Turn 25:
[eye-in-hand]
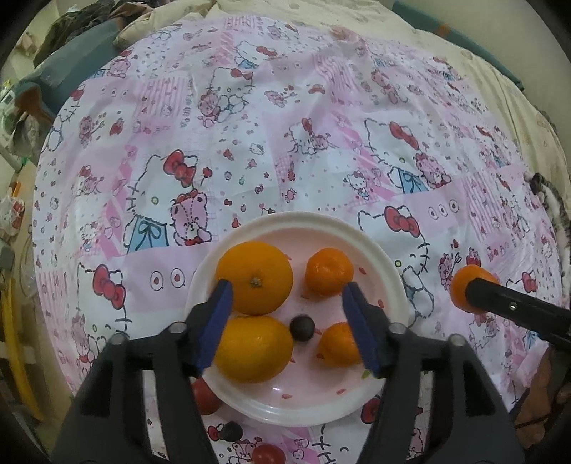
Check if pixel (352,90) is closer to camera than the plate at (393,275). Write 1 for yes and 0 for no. 0
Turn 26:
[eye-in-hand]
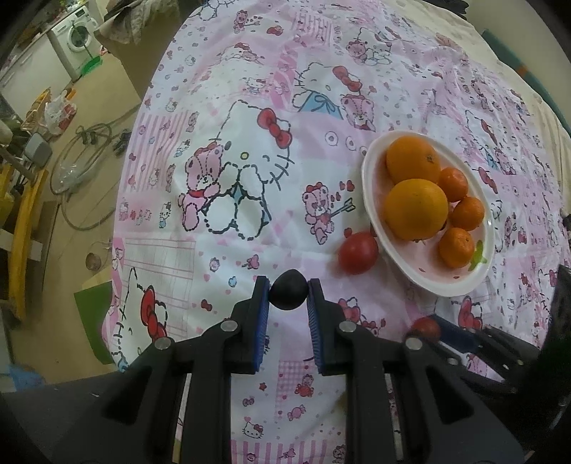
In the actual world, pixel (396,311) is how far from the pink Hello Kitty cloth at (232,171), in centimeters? 19.3 cm
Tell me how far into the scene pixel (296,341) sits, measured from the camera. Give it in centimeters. 15.2 cm
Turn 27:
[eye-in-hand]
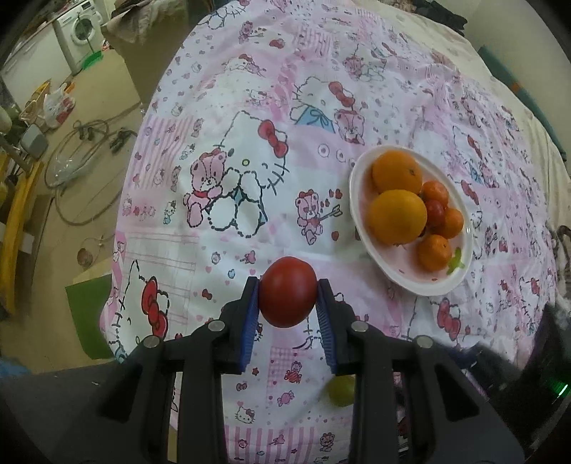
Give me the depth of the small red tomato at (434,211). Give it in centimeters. 21.6 cm
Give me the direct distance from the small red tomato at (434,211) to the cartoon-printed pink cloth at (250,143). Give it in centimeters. 22.0 cm
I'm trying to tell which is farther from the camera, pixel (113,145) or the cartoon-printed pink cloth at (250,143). pixel (113,145)
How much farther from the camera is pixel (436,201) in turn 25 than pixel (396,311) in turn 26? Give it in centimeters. 6.9 cm
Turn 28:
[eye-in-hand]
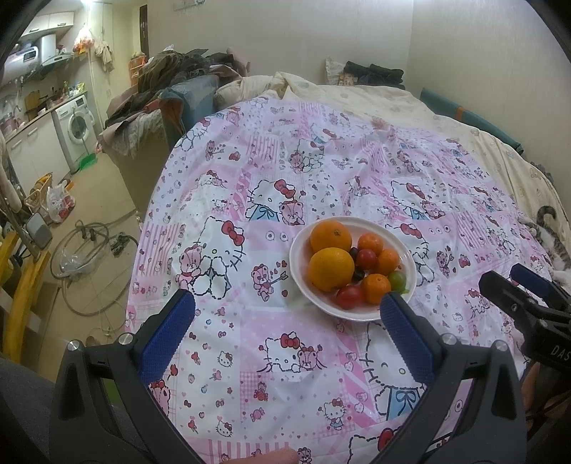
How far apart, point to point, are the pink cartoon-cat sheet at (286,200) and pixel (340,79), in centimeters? 141.5 cm
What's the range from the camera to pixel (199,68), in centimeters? 65.5 cm
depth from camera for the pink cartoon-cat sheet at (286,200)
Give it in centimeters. 41.6 cm
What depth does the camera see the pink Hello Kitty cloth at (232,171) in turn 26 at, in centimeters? 17.6 cm
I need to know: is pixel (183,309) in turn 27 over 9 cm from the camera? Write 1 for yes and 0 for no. 1
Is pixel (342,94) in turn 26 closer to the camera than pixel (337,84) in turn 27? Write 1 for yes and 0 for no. 1
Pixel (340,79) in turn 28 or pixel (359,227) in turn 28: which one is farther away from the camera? pixel (340,79) in turn 28
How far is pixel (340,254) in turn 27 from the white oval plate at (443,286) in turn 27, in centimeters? 12.8 cm
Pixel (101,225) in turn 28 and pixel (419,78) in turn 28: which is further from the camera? pixel (419,78) in turn 28
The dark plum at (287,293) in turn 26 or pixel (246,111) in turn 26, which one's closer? the dark plum at (287,293) in turn 26
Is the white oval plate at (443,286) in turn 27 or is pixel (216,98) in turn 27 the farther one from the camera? pixel (216,98) in turn 27
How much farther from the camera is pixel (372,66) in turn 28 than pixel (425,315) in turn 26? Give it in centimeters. 107.4 cm
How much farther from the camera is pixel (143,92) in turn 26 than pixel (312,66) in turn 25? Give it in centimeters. 27.1 cm
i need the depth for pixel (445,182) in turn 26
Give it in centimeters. 20.3 cm
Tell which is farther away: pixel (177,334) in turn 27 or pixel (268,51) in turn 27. pixel (268,51) in turn 27
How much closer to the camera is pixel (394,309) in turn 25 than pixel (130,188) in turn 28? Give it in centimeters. 60.0 cm
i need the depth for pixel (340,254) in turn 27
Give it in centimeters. 21.5 cm
